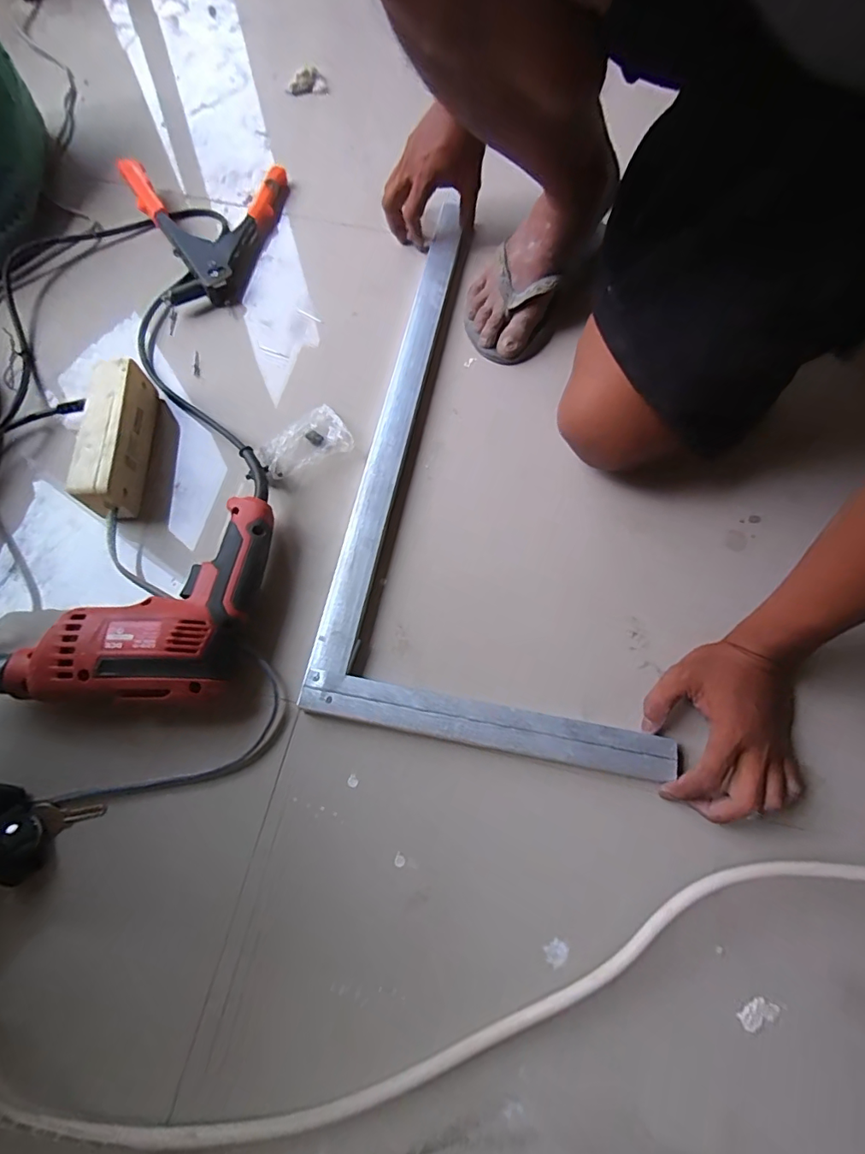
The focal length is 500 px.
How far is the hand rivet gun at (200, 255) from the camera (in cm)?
63.1
